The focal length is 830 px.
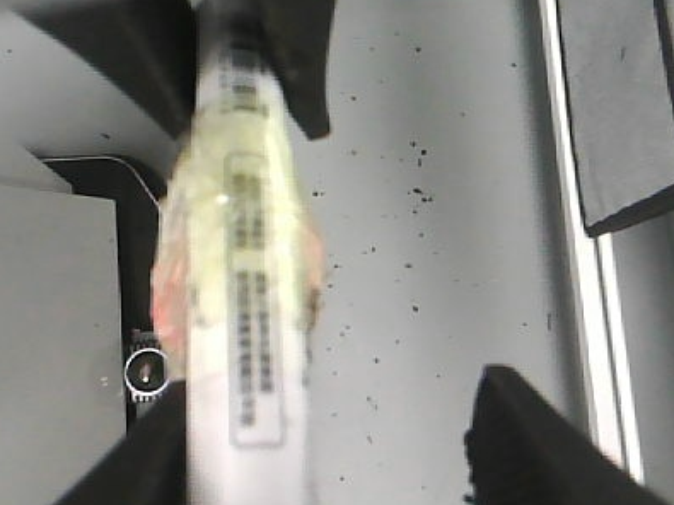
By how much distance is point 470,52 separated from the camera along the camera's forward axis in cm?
113.1

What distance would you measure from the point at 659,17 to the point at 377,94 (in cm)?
62.7

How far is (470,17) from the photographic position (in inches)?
44.77

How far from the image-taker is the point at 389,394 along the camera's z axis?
3.492 feet

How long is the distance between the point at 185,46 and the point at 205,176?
1.07 inches

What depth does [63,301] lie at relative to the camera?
76.2 centimetres

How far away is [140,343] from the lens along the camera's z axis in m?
0.88

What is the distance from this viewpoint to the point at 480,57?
113.1 centimetres

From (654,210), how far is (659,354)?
0.58 metres

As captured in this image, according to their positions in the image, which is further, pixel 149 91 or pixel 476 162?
pixel 476 162

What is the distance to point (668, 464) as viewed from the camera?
3.457 ft

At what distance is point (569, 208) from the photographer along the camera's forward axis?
0.70 metres

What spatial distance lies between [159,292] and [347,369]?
37.37 inches

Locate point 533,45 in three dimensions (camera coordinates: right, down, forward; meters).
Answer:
(0.270, -0.285, 1.136)

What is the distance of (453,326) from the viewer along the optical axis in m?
1.08

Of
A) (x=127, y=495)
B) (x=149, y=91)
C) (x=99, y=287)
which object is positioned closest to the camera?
(x=127, y=495)

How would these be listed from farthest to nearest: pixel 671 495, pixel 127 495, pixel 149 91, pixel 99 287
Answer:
1. pixel 671 495
2. pixel 99 287
3. pixel 149 91
4. pixel 127 495

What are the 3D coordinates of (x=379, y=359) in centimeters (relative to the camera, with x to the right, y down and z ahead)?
(5.4, 13.5, 107.0)

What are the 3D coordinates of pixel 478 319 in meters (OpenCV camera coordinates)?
(0.183, 0.087, 1.083)

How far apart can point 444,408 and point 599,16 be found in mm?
596

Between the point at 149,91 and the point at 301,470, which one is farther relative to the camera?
the point at 149,91

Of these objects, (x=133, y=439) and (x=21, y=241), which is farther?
(x=21, y=241)

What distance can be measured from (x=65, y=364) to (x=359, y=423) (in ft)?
1.39
